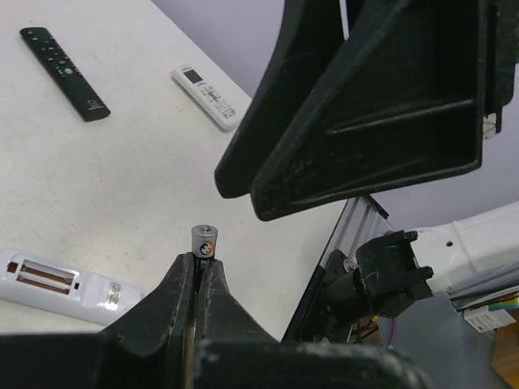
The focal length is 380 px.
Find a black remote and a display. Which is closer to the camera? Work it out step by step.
Black remote: at (65, 60), depth ≈ 49.1 cm
Display: at (193, 75), depth ≈ 61.4 cm
Comparison: 49.1 < 61.4
Closer: black remote
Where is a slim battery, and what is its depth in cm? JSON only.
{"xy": [204, 240], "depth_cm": 14.2}
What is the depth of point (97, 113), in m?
0.48
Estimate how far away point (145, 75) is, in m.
0.58
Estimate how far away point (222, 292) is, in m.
0.10
